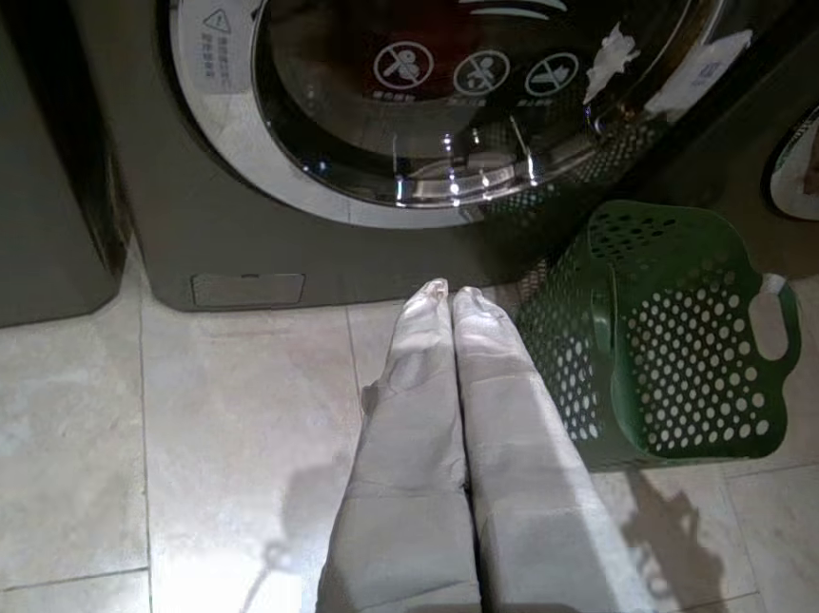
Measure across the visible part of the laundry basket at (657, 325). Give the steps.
Actual size ~ 41.5 cm
Opposite edges: (650, 204), (667, 464)
Apparent size = sqrt((667 - 650)**2 + (464 - 204)**2) = 261 px
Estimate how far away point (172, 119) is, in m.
0.59
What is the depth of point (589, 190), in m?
0.87
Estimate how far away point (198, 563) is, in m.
0.89
